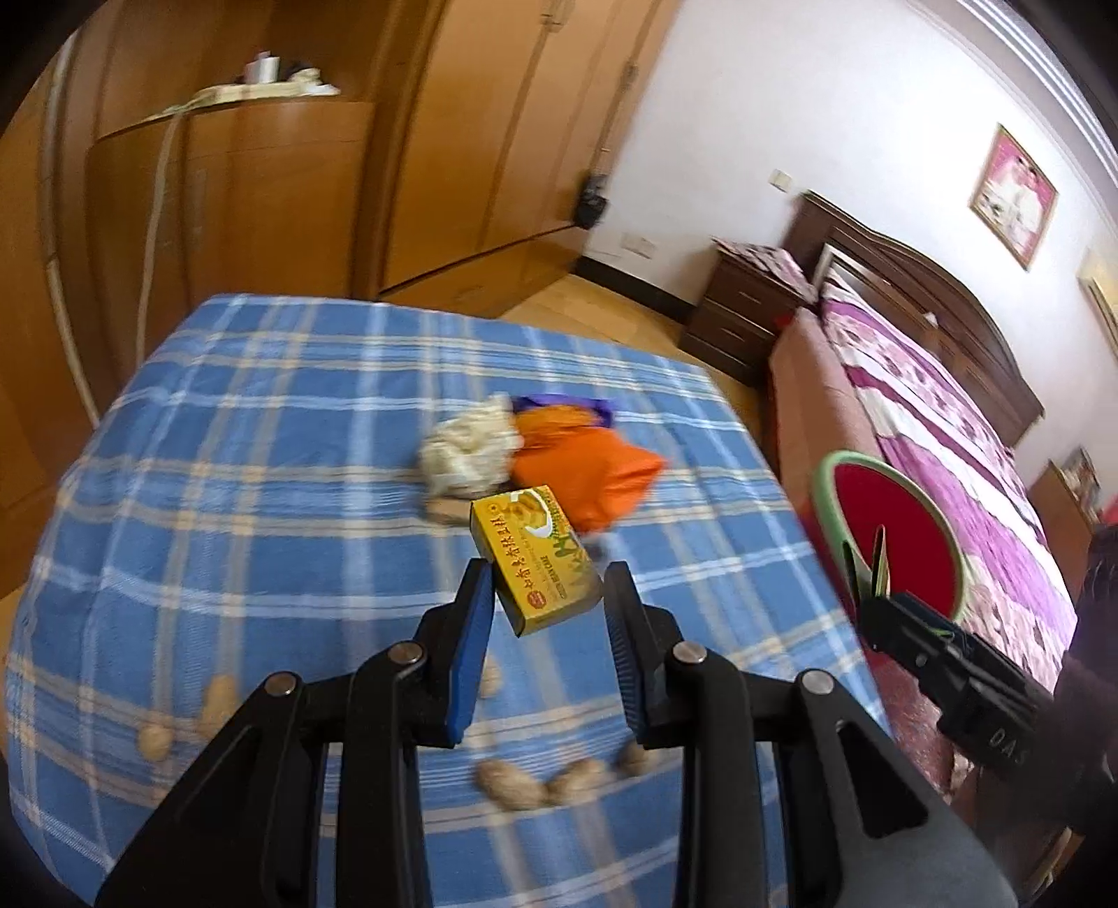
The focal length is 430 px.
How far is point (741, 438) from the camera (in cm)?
40.0
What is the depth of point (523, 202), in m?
1.156
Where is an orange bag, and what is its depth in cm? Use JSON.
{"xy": [599, 477], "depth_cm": 22.2}
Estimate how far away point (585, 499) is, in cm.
22.2
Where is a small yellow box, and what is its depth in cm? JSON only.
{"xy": [522, 531], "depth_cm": 12.5}
